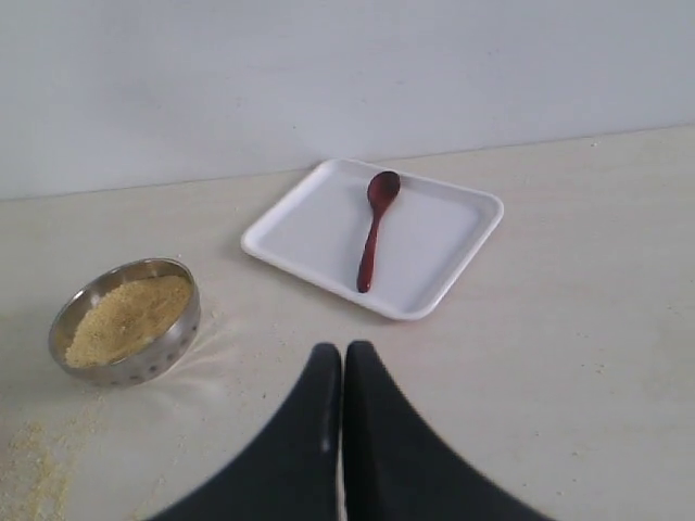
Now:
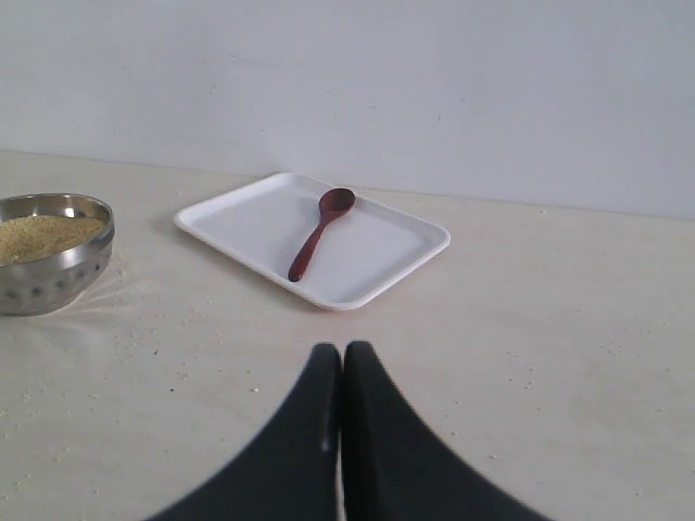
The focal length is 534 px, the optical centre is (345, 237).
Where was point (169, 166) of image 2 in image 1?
[219, 177]
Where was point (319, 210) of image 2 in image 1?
[369, 202]
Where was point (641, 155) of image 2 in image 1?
[693, 68]
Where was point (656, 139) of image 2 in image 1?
out of view
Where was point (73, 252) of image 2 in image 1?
[175, 328]
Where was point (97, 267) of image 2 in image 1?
[194, 328]
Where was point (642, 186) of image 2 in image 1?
out of view
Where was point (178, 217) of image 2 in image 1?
[244, 242]
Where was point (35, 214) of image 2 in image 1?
[125, 282]
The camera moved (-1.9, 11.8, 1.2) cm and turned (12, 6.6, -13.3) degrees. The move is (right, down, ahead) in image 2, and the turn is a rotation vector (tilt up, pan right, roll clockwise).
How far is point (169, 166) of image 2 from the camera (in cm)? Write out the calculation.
Match in image 1: (219, 177)
Lens distortion: small
Without the rotation = (219, 177) rotated by (-12, -6.6, 13.3) degrees = (158, 253)
Parallax in y = 253 - 166 = 87 px
Pixels from centre = 253 - 237 = 16 px
Depth = (focal length * move down - pixels from centre * move ahead) / parallax = (534 * 11.8 - 16 * 1.2) / 87 = (6301.2 - 19.2) / 87 = 6282 / 87 = 72.2 cm
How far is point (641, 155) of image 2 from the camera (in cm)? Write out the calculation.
Match in image 1: (693, 68)
Lens distortion: small
Without the rotation = (693, 68) rotated by (-12, -6.6, 13.3) degrees = (618, 260)
Parallax in y = 260 - 155 = 105 px
Pixels from centre = 260 - 237 = 23 px
Depth = (focal length * move down - pixels from centre * move ahead) / parallax = (534 * 11.8 - 23 * 1.2) / 105 = (6301.2 - 27.6) / 105 = 6273.6 / 105 = 59.7 cm
